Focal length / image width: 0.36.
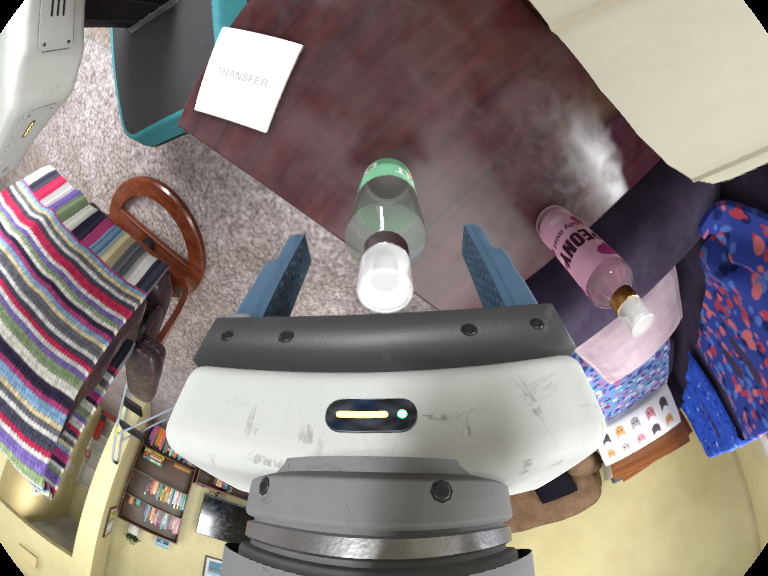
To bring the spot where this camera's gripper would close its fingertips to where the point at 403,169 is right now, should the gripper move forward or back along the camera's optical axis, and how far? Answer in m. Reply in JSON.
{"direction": "forward", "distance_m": 0.062}

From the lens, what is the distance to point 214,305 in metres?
1.161

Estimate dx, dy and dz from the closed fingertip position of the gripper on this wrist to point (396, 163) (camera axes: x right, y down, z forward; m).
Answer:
(0.011, -0.084, 0.069)

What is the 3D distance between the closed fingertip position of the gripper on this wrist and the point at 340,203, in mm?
140

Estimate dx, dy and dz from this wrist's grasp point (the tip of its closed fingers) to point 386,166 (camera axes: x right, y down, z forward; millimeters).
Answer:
(2, -73, 53)

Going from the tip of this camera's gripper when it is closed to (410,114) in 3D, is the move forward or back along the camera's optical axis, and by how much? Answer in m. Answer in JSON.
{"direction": "forward", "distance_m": 0.060}

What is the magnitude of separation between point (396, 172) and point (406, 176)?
0.010 m

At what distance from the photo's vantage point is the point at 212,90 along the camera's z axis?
0.191 meters

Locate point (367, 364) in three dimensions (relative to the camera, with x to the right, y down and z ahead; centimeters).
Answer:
(-0.4, 1.8, 6.5)

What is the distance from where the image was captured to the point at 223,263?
101.5cm

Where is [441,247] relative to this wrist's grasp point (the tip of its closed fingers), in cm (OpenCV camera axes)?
(6.5, -1.9, 14.8)

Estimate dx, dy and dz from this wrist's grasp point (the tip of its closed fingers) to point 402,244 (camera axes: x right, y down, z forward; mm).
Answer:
(9, 5, -25)

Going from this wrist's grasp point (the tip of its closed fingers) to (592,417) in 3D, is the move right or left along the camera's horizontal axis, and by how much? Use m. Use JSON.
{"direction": "right", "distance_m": 0.046}

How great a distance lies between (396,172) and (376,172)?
0.051 ft

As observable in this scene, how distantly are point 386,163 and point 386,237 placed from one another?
12.1cm

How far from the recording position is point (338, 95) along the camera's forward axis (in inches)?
8.30

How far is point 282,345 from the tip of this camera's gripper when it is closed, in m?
0.104

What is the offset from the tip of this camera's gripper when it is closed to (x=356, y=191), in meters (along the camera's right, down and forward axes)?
(-0.028, -0.072, 0.109)

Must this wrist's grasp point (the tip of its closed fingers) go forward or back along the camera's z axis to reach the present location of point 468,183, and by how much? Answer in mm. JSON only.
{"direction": "forward", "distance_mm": 100}

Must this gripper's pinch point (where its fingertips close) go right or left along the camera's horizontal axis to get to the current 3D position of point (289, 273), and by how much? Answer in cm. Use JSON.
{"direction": "left", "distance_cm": 4.7}
